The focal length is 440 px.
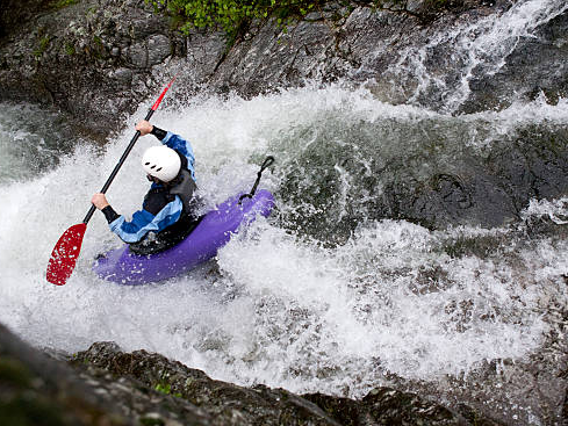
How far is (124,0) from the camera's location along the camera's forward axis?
20.6ft

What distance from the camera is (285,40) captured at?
231 inches

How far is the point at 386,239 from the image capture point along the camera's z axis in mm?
4635

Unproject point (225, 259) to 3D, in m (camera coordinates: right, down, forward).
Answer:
(-0.63, 0.51, 4.86)

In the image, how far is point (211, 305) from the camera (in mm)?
4774

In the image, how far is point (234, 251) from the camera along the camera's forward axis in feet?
15.8

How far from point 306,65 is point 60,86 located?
3.70 meters

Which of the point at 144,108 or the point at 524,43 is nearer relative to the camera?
the point at 524,43

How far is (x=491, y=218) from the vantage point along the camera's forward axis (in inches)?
175

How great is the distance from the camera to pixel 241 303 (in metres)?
4.68

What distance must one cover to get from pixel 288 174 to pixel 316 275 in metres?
1.37

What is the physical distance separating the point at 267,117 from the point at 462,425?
4.17 meters

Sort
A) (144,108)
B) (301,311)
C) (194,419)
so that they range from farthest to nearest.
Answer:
(144,108)
(301,311)
(194,419)

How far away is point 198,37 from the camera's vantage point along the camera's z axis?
6.23 m

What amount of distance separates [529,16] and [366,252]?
134 inches

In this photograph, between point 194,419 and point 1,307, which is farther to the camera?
point 1,307

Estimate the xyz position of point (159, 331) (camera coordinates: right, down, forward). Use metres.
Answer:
(-1.28, 1.23, 4.60)

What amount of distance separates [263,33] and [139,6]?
69.6 inches

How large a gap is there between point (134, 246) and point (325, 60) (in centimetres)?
332

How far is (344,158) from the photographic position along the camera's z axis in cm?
522

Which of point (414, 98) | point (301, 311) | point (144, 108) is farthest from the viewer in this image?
point (144, 108)

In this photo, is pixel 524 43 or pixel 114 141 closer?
pixel 524 43

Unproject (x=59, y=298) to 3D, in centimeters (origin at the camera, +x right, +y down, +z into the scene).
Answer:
(-248, 95, 497)
